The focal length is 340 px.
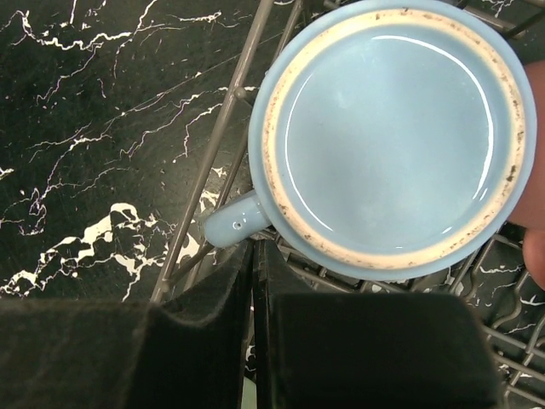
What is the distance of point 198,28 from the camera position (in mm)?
211

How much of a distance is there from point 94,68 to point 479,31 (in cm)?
22.4

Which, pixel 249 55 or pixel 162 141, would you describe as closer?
pixel 249 55

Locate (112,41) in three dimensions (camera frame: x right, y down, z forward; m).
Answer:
(-0.106, -0.110, 0.220)

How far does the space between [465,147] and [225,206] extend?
0.308ft

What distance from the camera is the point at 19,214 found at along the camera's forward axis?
0.821 ft

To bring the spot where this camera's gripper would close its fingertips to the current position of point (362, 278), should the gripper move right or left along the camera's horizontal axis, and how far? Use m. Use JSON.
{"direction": "right", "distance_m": 0.042}

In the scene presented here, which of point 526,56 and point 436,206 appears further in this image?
point 526,56

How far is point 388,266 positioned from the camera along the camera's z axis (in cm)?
12.5

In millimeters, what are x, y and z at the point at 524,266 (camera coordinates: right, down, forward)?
(159, 37, 210)

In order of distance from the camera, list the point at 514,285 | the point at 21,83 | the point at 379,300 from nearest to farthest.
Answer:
the point at 379,300
the point at 514,285
the point at 21,83

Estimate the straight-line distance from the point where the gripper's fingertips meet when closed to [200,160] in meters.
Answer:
0.099

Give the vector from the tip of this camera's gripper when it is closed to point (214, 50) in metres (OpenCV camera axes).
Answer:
(-0.030, -0.117, 0.063)

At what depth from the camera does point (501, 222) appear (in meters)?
0.119

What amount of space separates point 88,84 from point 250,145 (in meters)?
0.165

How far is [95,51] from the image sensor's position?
22.2 centimetres

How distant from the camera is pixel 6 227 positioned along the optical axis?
9.99 inches

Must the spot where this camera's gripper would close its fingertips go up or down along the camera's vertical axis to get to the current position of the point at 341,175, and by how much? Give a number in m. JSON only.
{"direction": "up", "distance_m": 0.028}

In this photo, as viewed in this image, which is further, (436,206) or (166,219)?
(166,219)

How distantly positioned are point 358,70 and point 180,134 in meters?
0.141

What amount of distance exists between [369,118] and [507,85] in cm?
4.5

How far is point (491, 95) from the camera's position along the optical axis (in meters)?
0.112

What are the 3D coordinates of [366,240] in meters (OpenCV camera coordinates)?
(0.035, 0.012, 0.125)

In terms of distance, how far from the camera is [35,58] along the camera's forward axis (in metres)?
0.228

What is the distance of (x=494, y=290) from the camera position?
0.215 metres

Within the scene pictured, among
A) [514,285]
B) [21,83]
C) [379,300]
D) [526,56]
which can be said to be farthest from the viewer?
[21,83]

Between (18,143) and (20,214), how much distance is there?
5.3 cm
